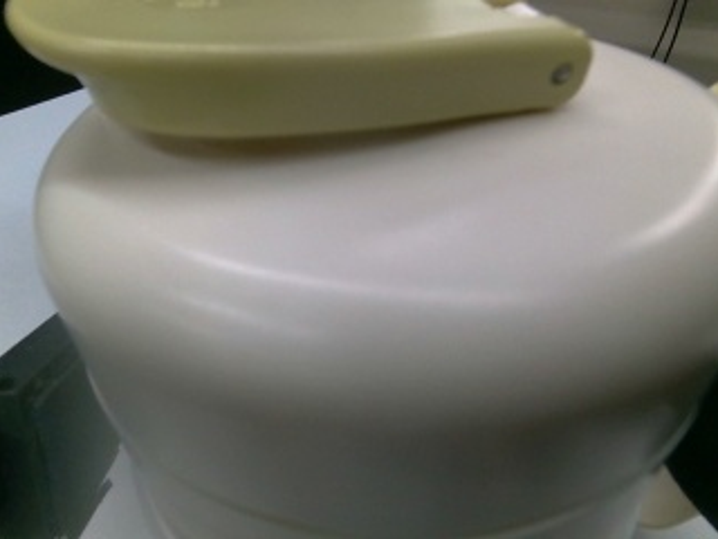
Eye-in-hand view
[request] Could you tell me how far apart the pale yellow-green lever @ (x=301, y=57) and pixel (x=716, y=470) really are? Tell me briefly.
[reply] Approximately 0.077 meters.
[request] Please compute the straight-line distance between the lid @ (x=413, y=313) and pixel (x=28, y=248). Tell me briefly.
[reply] Best guess: 0.242 meters.
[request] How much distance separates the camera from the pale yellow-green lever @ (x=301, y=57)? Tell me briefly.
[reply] Somewhere near 0.050 meters.
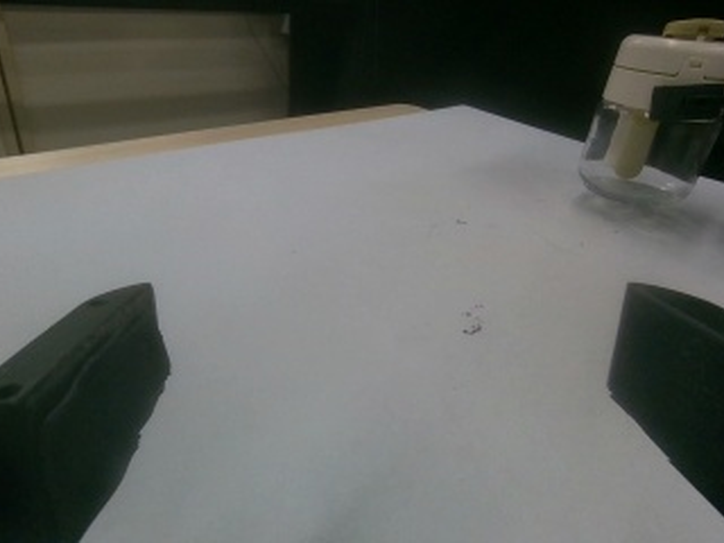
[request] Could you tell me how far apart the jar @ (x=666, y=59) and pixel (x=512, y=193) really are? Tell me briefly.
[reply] Approximately 0.140 meters.
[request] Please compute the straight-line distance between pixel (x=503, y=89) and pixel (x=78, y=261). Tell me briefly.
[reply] Best guess: 0.781 meters.
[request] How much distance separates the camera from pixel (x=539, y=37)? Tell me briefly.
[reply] Somewhere near 0.786 meters.
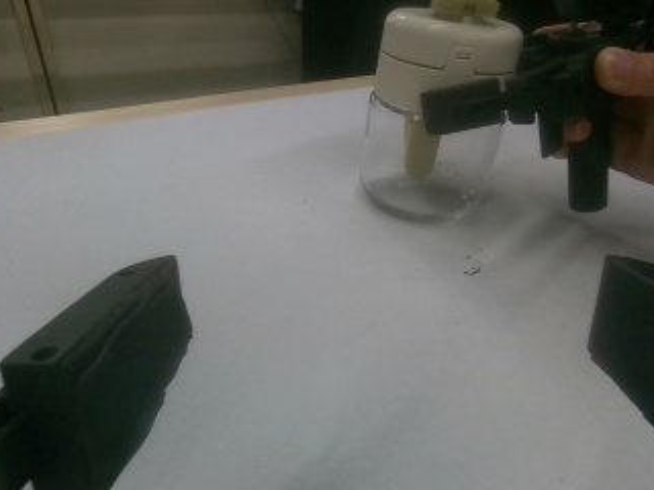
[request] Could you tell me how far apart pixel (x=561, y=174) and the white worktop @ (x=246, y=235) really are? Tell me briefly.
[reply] Approximately 0.276 meters.
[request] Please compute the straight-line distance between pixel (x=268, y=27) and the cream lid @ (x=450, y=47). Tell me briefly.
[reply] Best guess: 1.560 meters.
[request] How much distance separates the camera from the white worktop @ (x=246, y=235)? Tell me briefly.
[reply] Somewhere near 0.256 meters.
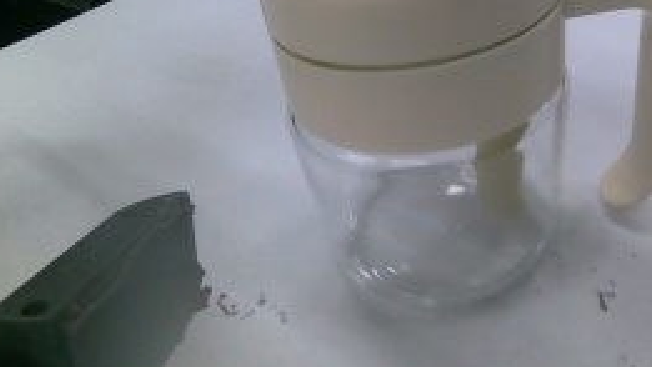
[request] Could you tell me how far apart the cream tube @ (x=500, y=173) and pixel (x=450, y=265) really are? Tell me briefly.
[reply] Approximately 0.046 meters.
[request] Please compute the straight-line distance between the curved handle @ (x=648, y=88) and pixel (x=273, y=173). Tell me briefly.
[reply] Best guess: 0.158 meters.
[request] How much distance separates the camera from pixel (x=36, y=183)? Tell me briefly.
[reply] Somewhere near 0.290 meters.
